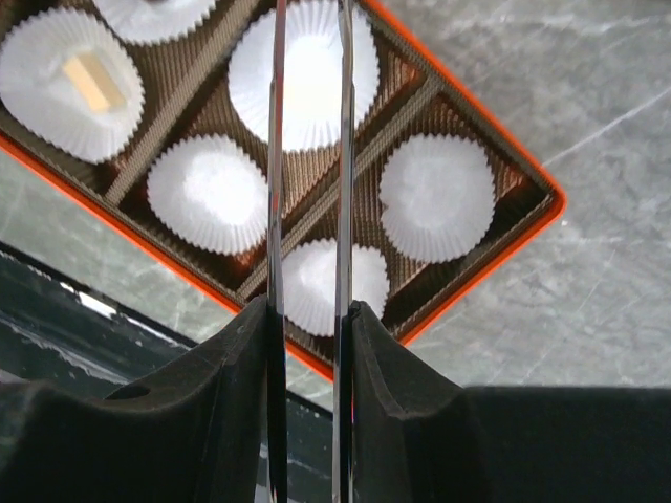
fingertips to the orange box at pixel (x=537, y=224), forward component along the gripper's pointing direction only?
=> Approx. 4.3 in.
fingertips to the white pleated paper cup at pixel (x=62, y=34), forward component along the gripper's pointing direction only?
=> Approx. 7.5 in.
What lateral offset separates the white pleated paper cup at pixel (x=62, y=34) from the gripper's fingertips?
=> Left 6.1 in.
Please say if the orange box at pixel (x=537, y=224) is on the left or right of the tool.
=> Right.
